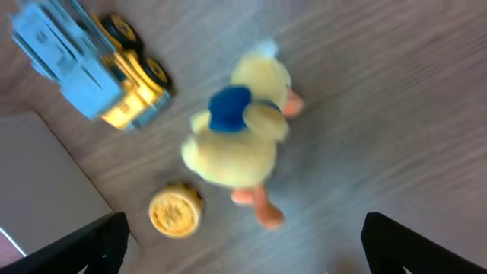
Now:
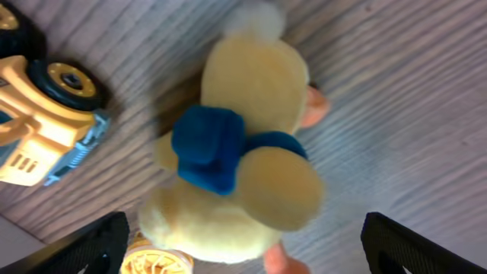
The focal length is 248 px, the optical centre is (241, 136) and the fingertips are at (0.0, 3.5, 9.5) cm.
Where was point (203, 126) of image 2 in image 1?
[227, 94]
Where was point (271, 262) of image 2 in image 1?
[256, 199]
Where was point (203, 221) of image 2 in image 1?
[220, 149]
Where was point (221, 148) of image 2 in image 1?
[235, 104]
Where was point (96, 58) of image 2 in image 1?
[168, 61]
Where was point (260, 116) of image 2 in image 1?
[260, 91]
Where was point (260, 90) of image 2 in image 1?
[260, 80]
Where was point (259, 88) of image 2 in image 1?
[261, 78]
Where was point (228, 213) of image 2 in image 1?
[234, 148]
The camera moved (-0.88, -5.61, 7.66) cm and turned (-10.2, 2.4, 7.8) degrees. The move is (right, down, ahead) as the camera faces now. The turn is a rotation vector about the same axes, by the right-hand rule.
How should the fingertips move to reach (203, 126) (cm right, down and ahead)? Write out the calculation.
In image 1: (227, 94)
Lens distortion: small
Without the rotation = (227, 94) rotated by (10.2, -2.4, -7.8) degrees = (207, 50)
Disparity in y = 50 − 126 = -76 px
Pixels from centre = 50 − 136 = -86 px
Depth = (focal length × move down − pixels from centre × move ahead) ÷ disparity = (248 × (-5.61) − (-86) × 7.66) ÷ (-76) = (-1391.28 − (-658.76)) ÷ (-76) = -732.52 ÷ (-76) = 9.6 cm
Right of the camera = (x − centre x) × depth ÷ focal length = (203 − 241) × 9.6 ÷ 248 = -1.5 cm
Down from the camera = (y − centre y) × depth ÷ focal length = (126 − 136) × 9.6 ÷ 248 = -0.4 cm
From the fingertips = (right, down, depth) − fingertips = (-1.5, -0.4, 9.6) − (0.0, 3.5, 9.5) = (-1.5, -3.9, 0.1) cm
Between the fingers? no
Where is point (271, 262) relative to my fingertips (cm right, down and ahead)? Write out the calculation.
In image 1: (256, 199)
Lens distortion: small
Without the rotation = (256, 199) rotated by (10.2, -2.4, -7.8) degrees = (251, 152)
Disparity in y = 152 − 262 = -110 px
Pixels from centre = 152 − 136 = 16 px
Depth = (focal length × move down − pixels from centre × move ahead) ÷ disparity = (248 × (-5.61) − 16 × 7.66) ÷ (-110) = (-1391.28 − 122.56) ÷ (-110) = -1513.84 ÷ (-110) = 13.8 cm
Right of the camera = (x − centre x) × depth ÷ focal length = (271 − 241) × 13.8 ÷ 248 = 1.7 cm
Down from the camera = (y − centre y) × depth ÷ focal length = (262 − 136) × 13.8 ÷ 248 = 7.0 cm
From the fingertips = (right, down, depth) − fingertips = (1.7, 7.0, 13.8) − (0.0, 3.5, 9.5) = (1.7, 3.5, 4.3) cm
Between the fingers? no
